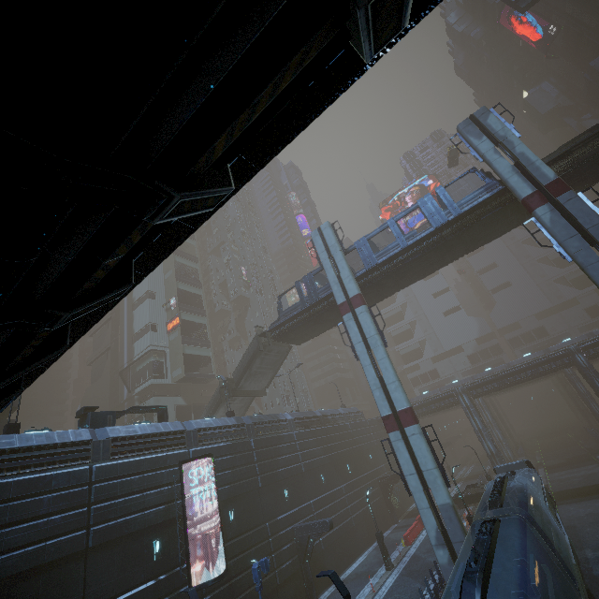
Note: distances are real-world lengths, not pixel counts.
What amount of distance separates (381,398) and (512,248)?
3022 inches

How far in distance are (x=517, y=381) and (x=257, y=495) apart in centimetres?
3451

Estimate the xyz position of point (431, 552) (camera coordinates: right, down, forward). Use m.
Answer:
(10.85, 20.74, 24.53)

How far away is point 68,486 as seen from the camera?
14.9m

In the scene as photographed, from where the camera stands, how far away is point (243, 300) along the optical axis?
211 ft

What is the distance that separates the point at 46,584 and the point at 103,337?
50.6 meters

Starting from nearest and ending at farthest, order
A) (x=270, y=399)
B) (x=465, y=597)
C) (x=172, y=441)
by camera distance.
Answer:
1. (x=465, y=597)
2. (x=172, y=441)
3. (x=270, y=399)

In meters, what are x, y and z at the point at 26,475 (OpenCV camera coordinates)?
(-12.92, 8.36, 14.19)

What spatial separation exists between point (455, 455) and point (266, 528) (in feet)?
207

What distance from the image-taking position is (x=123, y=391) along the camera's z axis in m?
45.8

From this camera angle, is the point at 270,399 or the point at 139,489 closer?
the point at 139,489

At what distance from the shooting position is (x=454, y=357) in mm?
78250

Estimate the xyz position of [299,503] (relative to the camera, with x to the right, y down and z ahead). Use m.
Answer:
(-0.04, 17.82, 26.22)

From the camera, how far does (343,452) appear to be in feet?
115

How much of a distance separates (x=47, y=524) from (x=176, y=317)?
3551 centimetres

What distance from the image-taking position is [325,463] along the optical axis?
103ft

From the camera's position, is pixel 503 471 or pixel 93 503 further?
pixel 503 471

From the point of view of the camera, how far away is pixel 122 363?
4816cm

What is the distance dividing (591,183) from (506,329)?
2604 inches

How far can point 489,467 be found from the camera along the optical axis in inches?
2000

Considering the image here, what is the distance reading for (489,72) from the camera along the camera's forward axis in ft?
257

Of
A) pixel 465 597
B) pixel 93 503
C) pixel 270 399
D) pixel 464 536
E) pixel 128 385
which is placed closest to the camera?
pixel 465 597

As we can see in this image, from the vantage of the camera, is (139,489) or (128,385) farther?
(128,385)
